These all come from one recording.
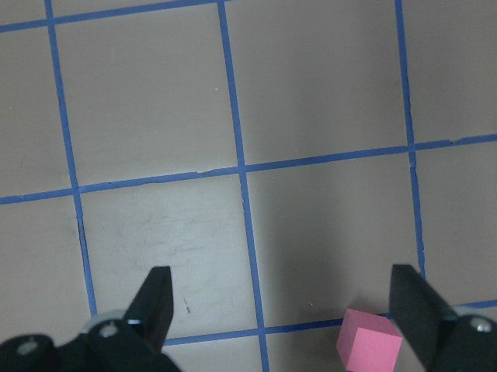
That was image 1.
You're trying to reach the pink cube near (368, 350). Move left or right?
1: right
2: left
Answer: 1
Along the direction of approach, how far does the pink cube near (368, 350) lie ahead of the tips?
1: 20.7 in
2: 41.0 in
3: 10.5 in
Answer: 3
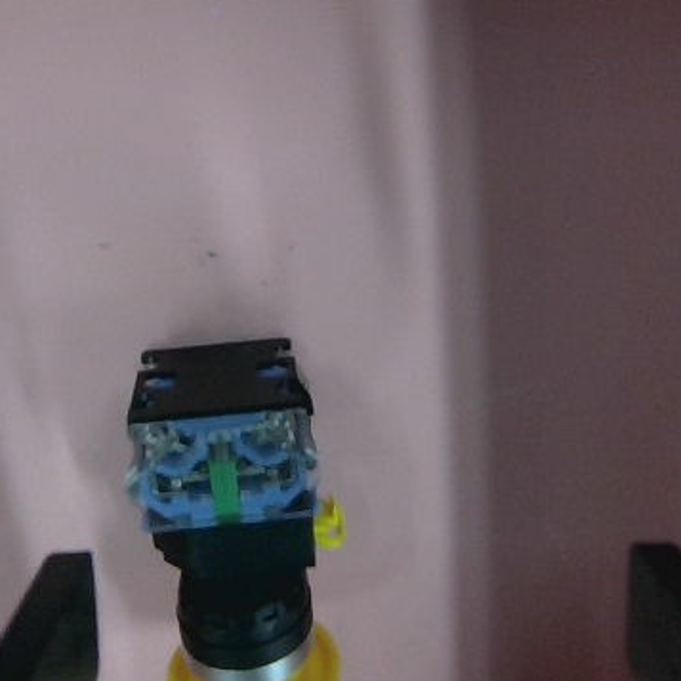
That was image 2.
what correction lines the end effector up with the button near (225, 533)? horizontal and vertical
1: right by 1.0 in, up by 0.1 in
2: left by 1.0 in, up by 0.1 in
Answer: 2
